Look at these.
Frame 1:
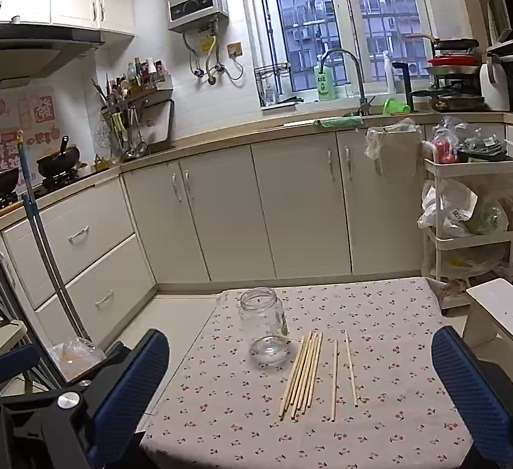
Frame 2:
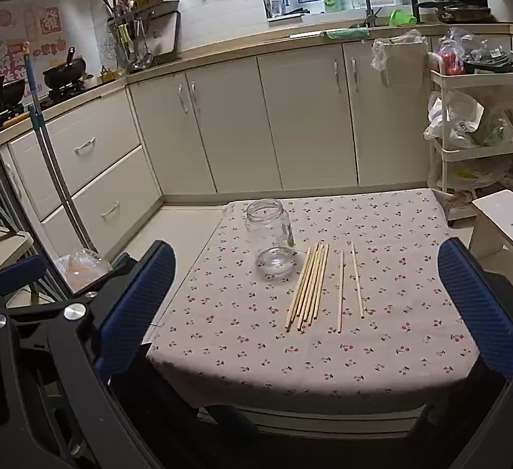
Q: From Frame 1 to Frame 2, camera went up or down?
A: down
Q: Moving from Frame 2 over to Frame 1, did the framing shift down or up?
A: up
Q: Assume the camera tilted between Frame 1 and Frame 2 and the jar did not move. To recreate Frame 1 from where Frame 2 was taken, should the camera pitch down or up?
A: up
